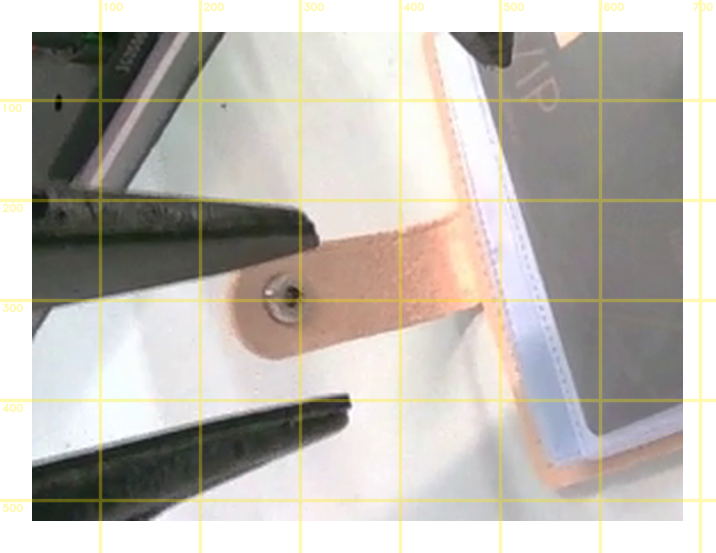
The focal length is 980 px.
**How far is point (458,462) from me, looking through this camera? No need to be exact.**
9 inches.

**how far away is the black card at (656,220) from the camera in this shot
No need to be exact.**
About 6 inches from the camera.

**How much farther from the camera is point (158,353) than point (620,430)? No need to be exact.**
About 6 inches.

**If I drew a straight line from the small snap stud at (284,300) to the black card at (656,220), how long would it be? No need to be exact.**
Straight line: 3 inches.

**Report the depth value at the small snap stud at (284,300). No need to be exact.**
Roughly 8 inches from the viewpoint.

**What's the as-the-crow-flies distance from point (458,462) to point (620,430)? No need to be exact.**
roughly 2 inches

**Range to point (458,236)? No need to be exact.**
9 inches.

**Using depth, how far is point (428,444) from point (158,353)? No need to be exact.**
The distance is about 5 inches.

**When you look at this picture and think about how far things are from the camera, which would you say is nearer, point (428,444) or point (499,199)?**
Point (499,199) is the nearer one.

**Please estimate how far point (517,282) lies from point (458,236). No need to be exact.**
It comes to 1 inch.

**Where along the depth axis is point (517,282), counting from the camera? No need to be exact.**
Approximately 8 inches.

